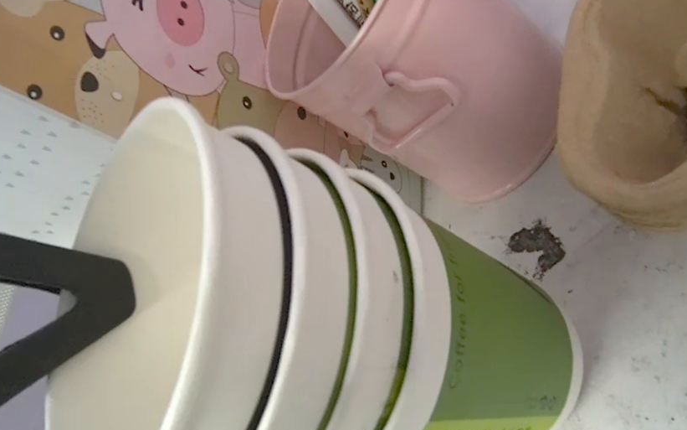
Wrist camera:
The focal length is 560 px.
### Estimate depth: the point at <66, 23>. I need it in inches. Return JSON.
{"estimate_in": 8.4}

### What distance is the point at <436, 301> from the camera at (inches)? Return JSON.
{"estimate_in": 5.2}

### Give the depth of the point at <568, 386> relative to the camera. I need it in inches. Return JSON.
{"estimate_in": 7.7}

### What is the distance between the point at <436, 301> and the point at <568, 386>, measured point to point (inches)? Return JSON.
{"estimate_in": 3.8}

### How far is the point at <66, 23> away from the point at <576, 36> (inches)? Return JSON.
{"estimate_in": 7.0}

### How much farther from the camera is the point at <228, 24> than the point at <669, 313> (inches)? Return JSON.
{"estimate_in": 2.6}

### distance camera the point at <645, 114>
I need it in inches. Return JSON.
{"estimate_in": 7.5}

